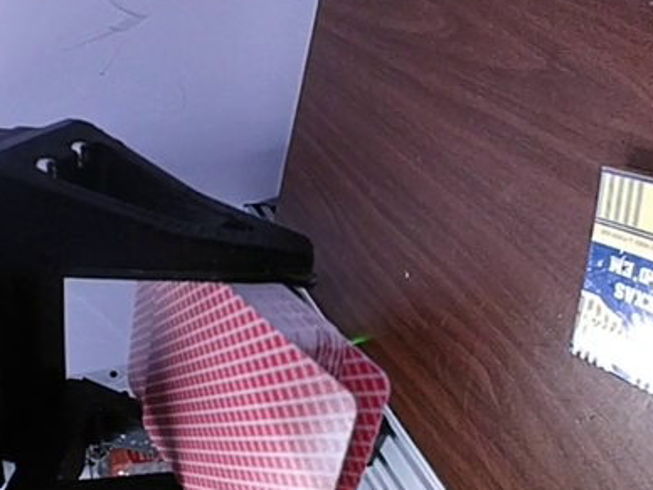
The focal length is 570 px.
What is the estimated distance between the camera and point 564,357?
0.940 ft

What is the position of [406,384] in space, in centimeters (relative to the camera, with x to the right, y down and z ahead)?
(6.0, 10.2, 41.2)

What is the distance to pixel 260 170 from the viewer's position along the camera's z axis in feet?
2.000

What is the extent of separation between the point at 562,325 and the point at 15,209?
0.886 ft

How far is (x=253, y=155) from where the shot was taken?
1.955 feet

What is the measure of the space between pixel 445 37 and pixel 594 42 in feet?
0.376

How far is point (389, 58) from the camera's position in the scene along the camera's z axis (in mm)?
396

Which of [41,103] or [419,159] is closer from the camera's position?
[419,159]

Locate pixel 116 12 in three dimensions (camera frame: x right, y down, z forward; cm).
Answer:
(-18.0, -20.6, 45.0)

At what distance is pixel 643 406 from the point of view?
0.243 metres

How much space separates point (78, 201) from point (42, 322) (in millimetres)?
73

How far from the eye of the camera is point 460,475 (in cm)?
36.1

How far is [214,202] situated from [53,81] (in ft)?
1.354

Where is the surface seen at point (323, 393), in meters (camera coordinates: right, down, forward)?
(0.000, 0.026, 0.098)

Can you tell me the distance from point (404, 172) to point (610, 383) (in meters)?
0.202

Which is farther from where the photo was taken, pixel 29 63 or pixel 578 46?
pixel 29 63

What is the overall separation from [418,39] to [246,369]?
314mm

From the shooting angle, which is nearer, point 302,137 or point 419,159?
point 419,159

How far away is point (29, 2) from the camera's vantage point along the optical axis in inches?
16.22

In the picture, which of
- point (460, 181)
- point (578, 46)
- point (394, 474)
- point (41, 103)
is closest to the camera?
point (578, 46)

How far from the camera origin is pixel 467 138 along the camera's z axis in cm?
34.0

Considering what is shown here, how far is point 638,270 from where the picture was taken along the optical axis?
226 millimetres

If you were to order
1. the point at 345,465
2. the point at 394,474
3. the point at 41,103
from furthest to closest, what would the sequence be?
the point at 41,103 → the point at 394,474 → the point at 345,465
